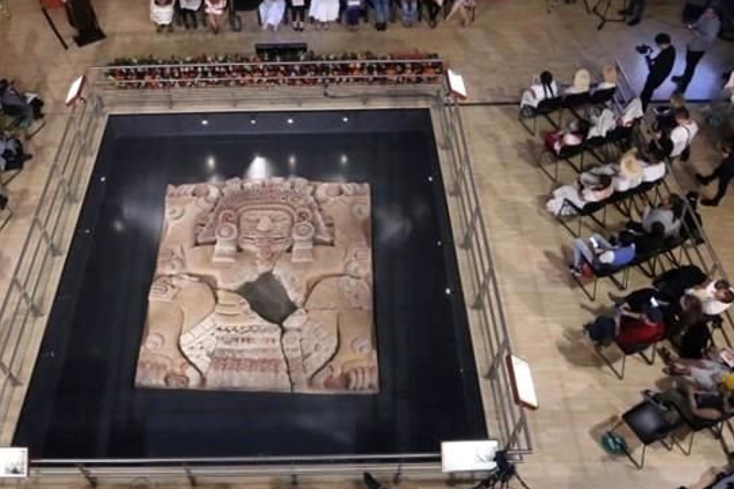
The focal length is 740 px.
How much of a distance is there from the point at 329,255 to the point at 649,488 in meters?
4.39

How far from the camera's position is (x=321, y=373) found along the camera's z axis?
8.40 meters

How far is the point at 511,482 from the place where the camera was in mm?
7806

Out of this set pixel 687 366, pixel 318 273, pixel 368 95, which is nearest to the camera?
pixel 687 366

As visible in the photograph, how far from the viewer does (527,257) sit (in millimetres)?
9744

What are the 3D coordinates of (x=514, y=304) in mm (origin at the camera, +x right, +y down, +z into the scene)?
(1775, 736, 9270)

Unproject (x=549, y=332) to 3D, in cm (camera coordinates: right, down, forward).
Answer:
(213, 105, 900)

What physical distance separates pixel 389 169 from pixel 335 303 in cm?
255

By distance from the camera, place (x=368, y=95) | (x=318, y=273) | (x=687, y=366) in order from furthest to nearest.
(x=368, y=95)
(x=318, y=273)
(x=687, y=366)

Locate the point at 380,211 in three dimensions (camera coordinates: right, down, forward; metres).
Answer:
(0.16, -0.45, 10.13)

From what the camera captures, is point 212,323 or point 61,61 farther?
point 61,61

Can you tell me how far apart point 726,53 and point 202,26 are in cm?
870

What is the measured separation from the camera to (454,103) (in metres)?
10.5

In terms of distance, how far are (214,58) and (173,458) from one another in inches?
268

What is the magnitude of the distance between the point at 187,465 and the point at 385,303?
308cm

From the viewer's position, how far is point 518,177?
10.7 meters

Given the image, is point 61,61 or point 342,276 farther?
point 61,61

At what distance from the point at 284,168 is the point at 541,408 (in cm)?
479

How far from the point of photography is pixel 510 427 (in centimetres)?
806

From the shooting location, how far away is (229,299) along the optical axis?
897 centimetres

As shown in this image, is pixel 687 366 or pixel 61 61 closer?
pixel 687 366

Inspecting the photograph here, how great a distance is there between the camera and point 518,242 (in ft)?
32.5

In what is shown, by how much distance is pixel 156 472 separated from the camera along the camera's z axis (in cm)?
713
